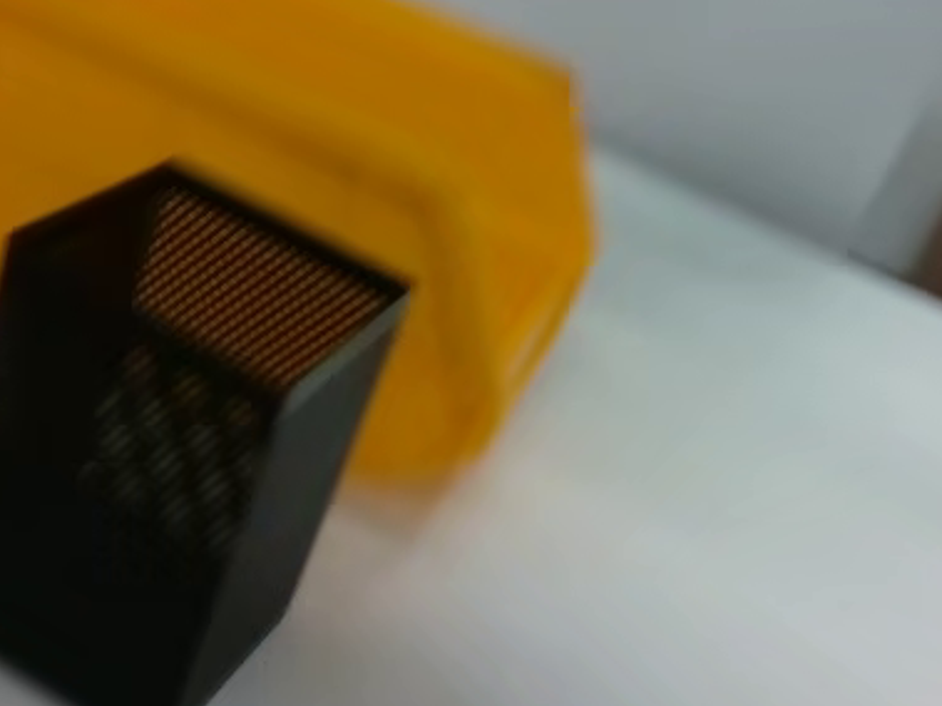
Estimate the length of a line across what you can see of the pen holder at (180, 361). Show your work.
Physical span: about 12.3 cm
Edge pixels: (44, 685), (238, 200)
Span in the image = sqrt((238 - 44)^2 + (685 - 200)^2) = 522 px
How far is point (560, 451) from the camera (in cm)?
53.3
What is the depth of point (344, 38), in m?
0.537
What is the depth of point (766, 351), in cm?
66.5
